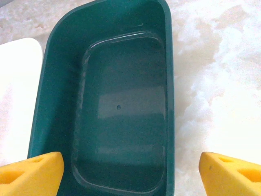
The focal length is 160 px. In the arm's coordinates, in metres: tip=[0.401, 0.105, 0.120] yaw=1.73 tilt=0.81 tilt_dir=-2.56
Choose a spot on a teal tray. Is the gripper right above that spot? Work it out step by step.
Teal tray: pixel (122, 106)
Where the gripper would land: (166, 152)
Gap right in the picture ~ -0.055 m
Gap up in the picture ~ 0.060 m
Picture right, in the arm's axes = (cos(yaw), sin(yaw)) = (cos(1.73), sin(1.73)) = (-0.159, 0.987)
Picture up, in the arm's axes = (-sin(yaw), cos(yaw)) = (-0.987, -0.159)
Move = gap right * picture right + gap up * picture up = -0.055 * (-0.159, 0.987) + 0.060 * (-0.987, -0.159) = (-0.050, -0.064) m
Goal = tip + move = (0.401, 0.105) + (-0.050, -0.064) = (0.351, 0.041) m
Length of the move = sqrt((-0.050)**2 + (-0.064)**2) = 0.081 m
Lined up (within 0.02 m)? 0.081 >= 0.02, so no
